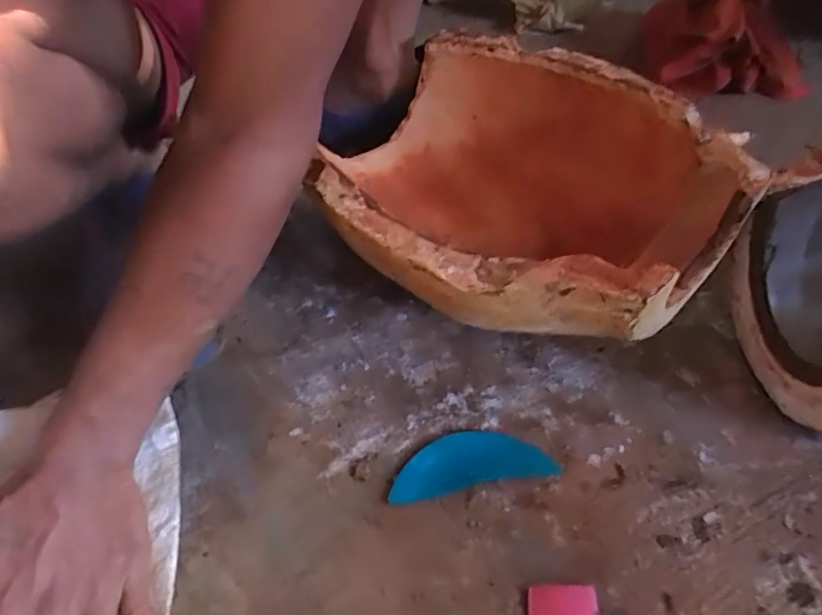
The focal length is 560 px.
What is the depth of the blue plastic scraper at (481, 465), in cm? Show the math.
Endpoints: (387, 498), (560, 465)
Real size ≈ 12.9 cm
Apparent size = √((560 − 387)² + (498 − 465)²) = 176 px
Distance from the camera = focal length × real size ÷ apparent size = 560 × 12.9 ÷ 176 = 41.0 cm
